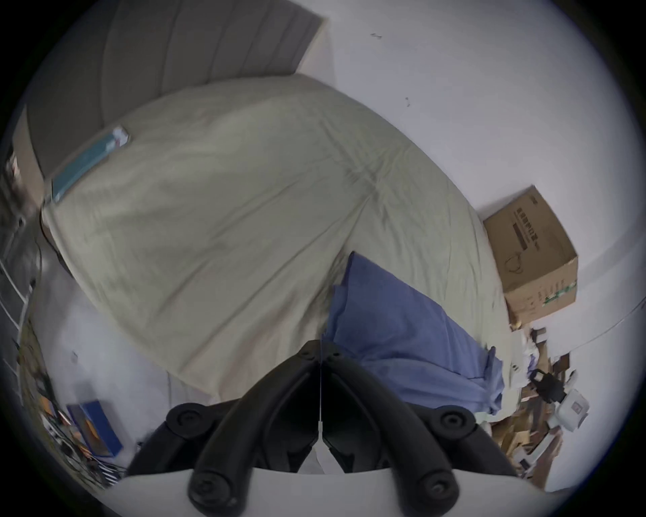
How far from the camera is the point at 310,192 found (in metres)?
0.25

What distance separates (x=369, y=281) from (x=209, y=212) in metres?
0.20

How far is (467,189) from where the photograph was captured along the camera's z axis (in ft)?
3.05

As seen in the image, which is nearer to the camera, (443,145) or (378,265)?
(378,265)

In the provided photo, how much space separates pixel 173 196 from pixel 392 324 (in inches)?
11.73

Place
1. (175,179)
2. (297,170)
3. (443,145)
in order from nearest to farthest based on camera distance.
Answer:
(175,179), (297,170), (443,145)

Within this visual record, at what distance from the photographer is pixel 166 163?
163 mm

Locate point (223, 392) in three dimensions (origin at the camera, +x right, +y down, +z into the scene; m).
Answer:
(-0.082, 0.110, 0.118)

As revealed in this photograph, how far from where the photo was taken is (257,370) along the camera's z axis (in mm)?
140

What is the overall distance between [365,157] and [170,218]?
1.287ft

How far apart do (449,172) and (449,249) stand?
0.82m

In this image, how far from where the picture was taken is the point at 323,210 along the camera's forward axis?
0.817ft

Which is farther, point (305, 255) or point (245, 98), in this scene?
point (245, 98)

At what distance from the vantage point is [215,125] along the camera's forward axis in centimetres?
22.5

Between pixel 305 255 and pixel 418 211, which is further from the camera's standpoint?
pixel 418 211

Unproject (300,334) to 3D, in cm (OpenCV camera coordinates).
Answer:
(-2.2, 7.1, 17.1)

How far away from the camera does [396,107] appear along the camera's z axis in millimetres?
745

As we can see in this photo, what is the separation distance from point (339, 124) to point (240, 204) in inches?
15.32

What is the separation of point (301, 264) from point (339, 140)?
31.8cm

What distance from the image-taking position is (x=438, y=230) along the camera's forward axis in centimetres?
42.3

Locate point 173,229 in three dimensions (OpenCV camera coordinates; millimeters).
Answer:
(-144, -29, 145)

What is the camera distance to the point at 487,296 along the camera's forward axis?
48.1cm

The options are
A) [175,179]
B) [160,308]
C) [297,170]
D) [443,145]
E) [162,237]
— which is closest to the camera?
[160,308]
